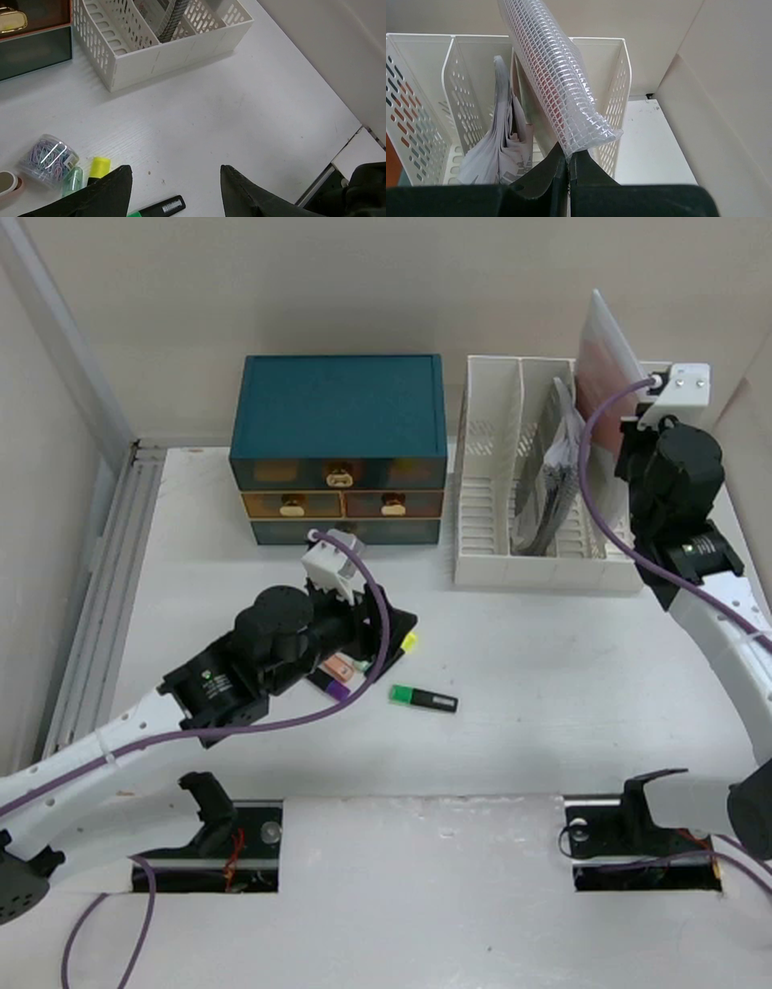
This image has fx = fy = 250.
> Does the green highlighter at (154,215) sit on the left-hand side of the gripper in this picture? Format: JSON
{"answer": true}
> Left of the end effector or right of it, where's the yellow highlighter at (98,168)? Format: JSON
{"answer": "left"}
> How far ahead, along the approach direction, is the green highlighter at (154,215) from the gripper fingers? [m] Format: JSON
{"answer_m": 0.067}
> if the hand moves 0.068 m straight ahead, does it still fall short of the yellow highlighter at (98,168)
Format: JSON
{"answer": true}
